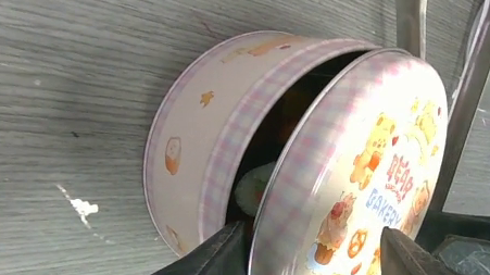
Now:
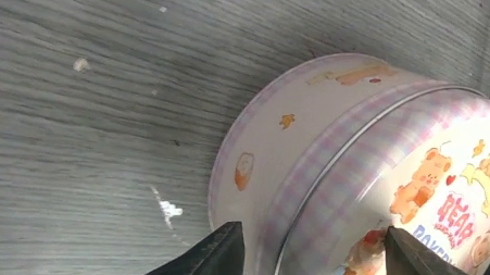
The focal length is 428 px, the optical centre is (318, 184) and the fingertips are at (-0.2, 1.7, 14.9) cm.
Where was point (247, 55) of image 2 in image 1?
[135, 34]
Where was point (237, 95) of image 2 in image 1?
[133, 76]
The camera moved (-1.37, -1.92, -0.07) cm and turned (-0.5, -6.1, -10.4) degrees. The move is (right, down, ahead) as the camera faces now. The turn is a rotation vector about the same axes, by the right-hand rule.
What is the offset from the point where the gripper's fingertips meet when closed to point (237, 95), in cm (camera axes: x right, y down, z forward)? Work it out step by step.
In image 1: (133, 76)
Lens distortion: small
Without the rotation = (133, 76) rotated by (0.5, 6.1, 10.4) degrees = (206, 49)
Parallax in y = 49 − 95 = -46 px
Pixels from centre = 49 − 184 = -135 px
Depth = (focal length × move down − pixels from centre × move ahead) / parallax = (428 × (-1.92) − (-135) × (-0.07)) / (-46) = (-821.76 − 9.45) / (-46) = -831.21 / (-46) = 18.1 cm
Right of the camera = (x − centre x) × depth / focal length = (237 − 318) × 18.1 / 428 = -3.4 cm
Down from the camera = (y − centre y) × depth / focal length = (95 − 184) × 18.1 / 428 = -3.8 cm
Offset = (right, down, depth) − fingertips = (-3.4, -3.8, 18.1) − (-0.2, 1.7, 14.9) = (-3.2, -5.5, 3.2) cm
Between the fingers? no
